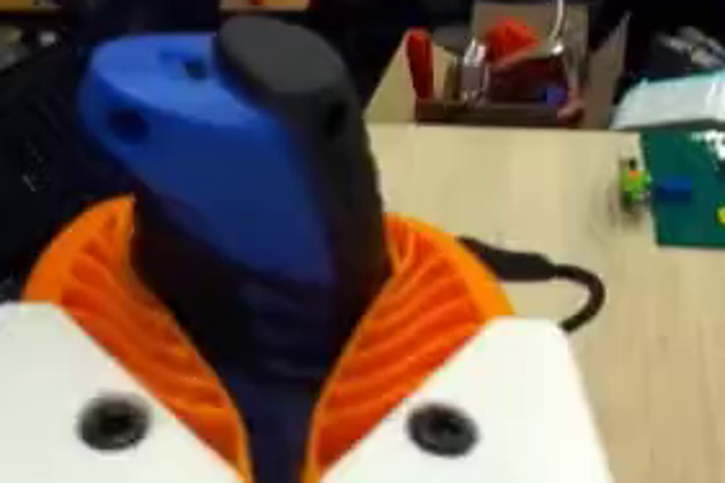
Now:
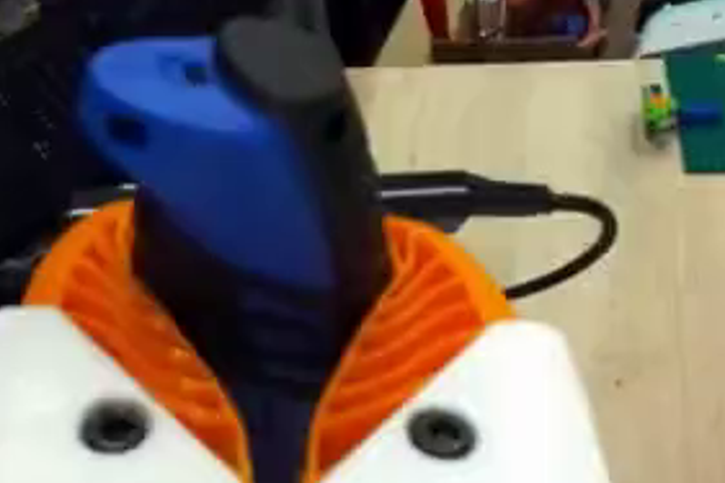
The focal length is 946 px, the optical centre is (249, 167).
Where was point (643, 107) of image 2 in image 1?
[619, 179]
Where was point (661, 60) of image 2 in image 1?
[637, 134]
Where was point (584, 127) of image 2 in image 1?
[563, 195]
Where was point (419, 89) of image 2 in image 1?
[404, 146]
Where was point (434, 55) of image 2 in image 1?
[418, 114]
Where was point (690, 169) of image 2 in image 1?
[662, 241]
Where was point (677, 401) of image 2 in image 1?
[643, 466]
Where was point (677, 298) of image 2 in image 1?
[646, 366]
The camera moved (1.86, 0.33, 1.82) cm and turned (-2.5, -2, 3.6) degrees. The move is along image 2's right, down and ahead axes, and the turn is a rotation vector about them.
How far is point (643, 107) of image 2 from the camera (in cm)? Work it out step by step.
Match in image 1: (619, 179)
Lens distortion: small
Without the rotation = (619, 179) rotated by (2.5, 2, -3.6) degrees = (657, 113)
Parallax in x = 657 - 643 = 14 px
Pixels from centre = 657 - 249 = 408 px
Depth = (focal length * move right - pixels from centre * move ahead) / parallax = (946 * 1.86 - 408 * 1.82) / 14 = (1759.56 - 742.56) / 14 = 1017 / 14 = 72.6 cm
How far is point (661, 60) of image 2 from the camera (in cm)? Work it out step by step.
Match in image 1: (637, 134)
Lens distortion: small
Without the rotation = (637, 134) rotated by (2.5, 2, -3.6) degrees = (673, 66)
Parallax in x = 673 - 661 = 12 px
Pixels from centre = 673 - 249 = 424 px
Depth = (focal length * move right - pixels from centre * move ahead) / parallax = (946 * 1.86 - 424 * 1.82) / 12 = (1759.56 - 771.68) / 12 = 987.88 / 12 = 82.3 cm
